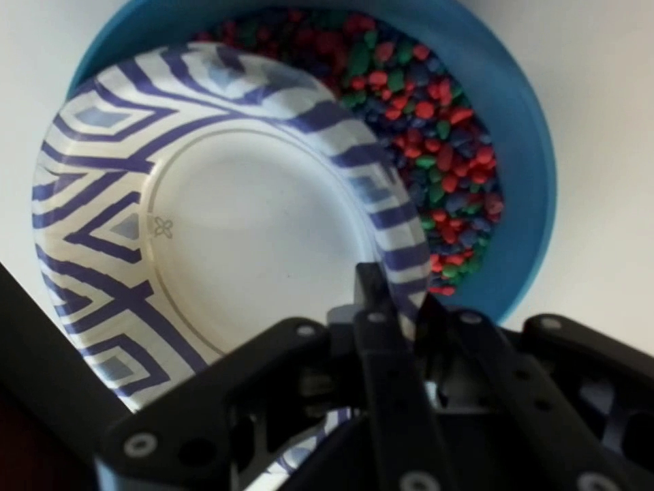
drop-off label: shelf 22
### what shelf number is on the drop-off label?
shelf 22

### the round blue bowl at column 523, row 176 or the plate at column 255, row 224 nearer to camera
round blue bowl

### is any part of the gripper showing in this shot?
yes, its black parts fill much of the bottom of the photo.

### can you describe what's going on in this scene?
a black gripper is at the edge of a white paper plate or bowl with a blue geometric pattern. behind it is a round blue container holding lots of small red, green and blue pebble-like pieces, all over a white surface.

### how far the round blue bowl at column 523, row 176 from the plate at column 255, row 224
[centimetres] Number only.
10.3

### distance camera the surface at column 83, row 122
[centimetres] Number only.
15.6

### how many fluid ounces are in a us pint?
16 fluid ounces

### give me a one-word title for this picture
tableware

